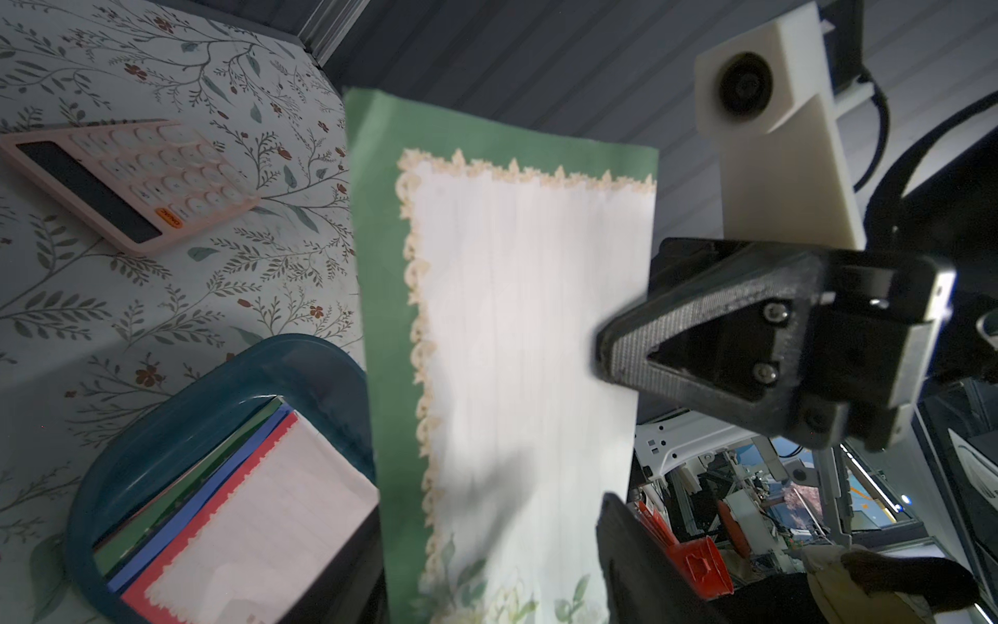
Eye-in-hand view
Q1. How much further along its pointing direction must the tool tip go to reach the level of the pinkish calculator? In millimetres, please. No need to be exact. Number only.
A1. 208

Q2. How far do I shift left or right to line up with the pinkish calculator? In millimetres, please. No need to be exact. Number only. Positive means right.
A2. -263

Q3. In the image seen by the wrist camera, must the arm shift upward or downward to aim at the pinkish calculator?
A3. up

